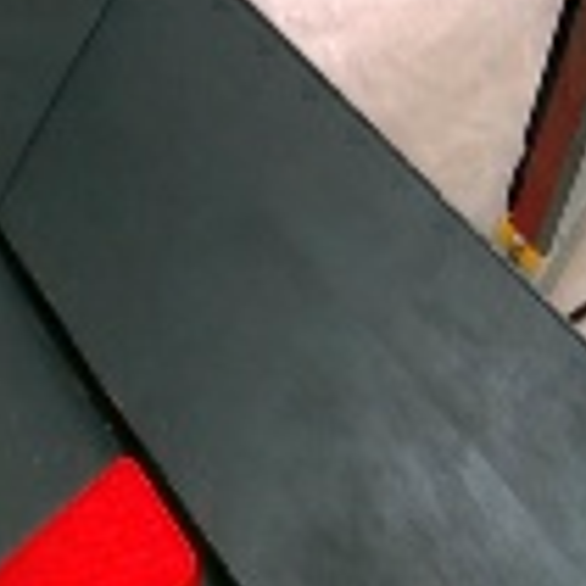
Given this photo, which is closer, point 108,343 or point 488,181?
point 108,343

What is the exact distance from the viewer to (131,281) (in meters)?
0.465

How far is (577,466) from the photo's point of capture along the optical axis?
42.8 centimetres

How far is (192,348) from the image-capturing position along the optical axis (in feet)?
1.471

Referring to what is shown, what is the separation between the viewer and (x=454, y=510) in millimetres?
416

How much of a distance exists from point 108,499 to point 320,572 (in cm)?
23.8

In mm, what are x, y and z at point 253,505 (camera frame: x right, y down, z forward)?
(-18, 72, 413)

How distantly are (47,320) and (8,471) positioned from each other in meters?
0.106

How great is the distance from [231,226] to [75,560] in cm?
32.1

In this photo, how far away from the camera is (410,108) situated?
60.1 centimetres

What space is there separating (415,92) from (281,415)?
0.790 ft

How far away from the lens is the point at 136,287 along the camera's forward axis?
0.464m

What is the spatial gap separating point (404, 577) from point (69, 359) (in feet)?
0.611

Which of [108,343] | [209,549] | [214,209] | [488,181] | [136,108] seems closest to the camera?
[209,549]

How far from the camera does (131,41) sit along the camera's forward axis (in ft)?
1.788

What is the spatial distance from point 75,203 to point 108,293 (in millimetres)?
51

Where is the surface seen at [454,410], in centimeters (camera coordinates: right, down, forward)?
(7.9, 4.2, 43.8)

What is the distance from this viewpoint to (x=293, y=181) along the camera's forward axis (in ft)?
1.638

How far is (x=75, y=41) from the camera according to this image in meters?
0.538

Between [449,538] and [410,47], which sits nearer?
[449,538]

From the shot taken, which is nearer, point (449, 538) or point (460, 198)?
point (449, 538)

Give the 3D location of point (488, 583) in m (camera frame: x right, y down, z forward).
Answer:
(0.086, 0.095, 0.402)

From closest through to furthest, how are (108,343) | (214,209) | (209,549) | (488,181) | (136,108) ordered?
1. (209,549)
2. (108,343)
3. (214,209)
4. (136,108)
5. (488,181)
